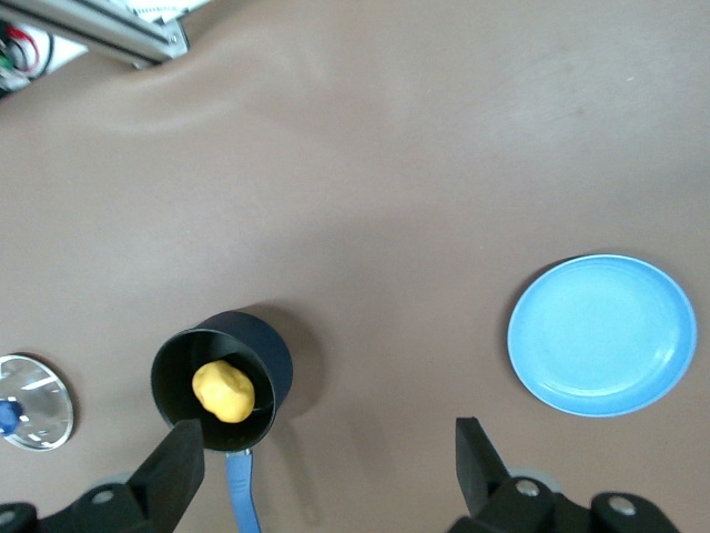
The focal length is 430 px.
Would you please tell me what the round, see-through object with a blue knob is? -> It is a clear lid for a pot.
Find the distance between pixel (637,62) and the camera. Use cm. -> 44.0
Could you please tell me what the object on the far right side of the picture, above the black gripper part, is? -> A blue plate
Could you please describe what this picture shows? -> A tabletop is seen from above with a small dark pot holding a yellow lump, a blue plate, a glass lid and black robot gripper parts along the bottom edge.
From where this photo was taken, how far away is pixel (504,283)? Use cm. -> 51.5
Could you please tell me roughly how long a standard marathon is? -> A standard marathon is about 42.2 kilometres long.
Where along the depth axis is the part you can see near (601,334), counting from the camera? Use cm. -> 50.0
